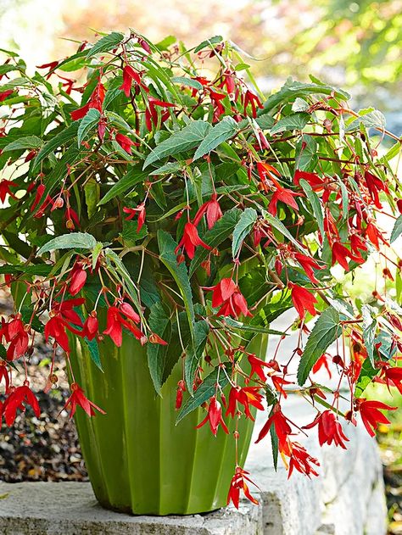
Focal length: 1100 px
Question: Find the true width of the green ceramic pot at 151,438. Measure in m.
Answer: 0.3

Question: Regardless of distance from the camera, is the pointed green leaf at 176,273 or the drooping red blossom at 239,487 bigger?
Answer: pointed green leaf

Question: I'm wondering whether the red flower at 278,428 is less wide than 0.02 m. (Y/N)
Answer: N

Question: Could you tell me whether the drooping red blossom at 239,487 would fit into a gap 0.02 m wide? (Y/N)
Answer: N

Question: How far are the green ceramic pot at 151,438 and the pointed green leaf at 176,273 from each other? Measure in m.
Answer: 0.3

